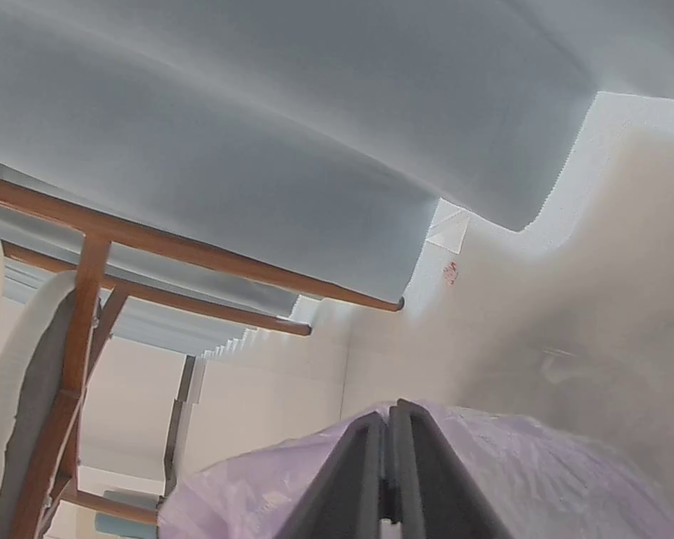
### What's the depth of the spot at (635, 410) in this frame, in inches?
~7.4 inches

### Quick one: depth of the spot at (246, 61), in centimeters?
~20.1 centimeters

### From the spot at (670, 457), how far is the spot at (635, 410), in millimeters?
~39 millimeters

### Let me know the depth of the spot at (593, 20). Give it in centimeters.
~18.4 centimeters

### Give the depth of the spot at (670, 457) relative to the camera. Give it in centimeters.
~15.8 centimeters

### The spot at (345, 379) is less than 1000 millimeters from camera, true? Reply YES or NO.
YES

